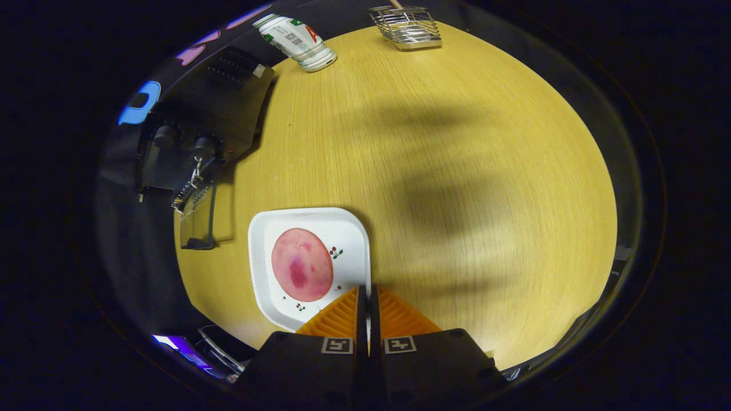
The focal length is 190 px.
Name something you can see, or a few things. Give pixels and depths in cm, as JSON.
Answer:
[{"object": "counter", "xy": [457, 171], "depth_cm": 13.6}, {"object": "white plate", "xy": [352, 228], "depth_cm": 16.2}]

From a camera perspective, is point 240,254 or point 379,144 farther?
point 240,254

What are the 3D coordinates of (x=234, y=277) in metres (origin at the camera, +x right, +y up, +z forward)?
(-0.229, -0.124, 0.237)

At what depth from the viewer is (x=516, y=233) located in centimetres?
11.3

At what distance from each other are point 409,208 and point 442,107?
12.0cm

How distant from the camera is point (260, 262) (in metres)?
0.195

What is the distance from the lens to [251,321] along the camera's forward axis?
216 mm

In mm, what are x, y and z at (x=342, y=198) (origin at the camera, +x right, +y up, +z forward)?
(-26, 15, 171)

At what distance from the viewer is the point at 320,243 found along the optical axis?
171 mm

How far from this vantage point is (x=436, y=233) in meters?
0.138

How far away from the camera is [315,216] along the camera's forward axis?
170 millimetres

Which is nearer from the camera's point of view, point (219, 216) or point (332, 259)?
point (332, 259)

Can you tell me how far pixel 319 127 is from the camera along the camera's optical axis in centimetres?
19.3

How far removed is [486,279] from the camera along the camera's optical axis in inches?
4.63

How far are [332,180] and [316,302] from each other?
145mm

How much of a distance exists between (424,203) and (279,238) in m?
0.157

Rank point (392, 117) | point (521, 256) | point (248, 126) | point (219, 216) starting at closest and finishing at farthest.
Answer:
1. point (521, 256)
2. point (392, 117)
3. point (248, 126)
4. point (219, 216)

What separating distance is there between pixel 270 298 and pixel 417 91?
33.0 cm
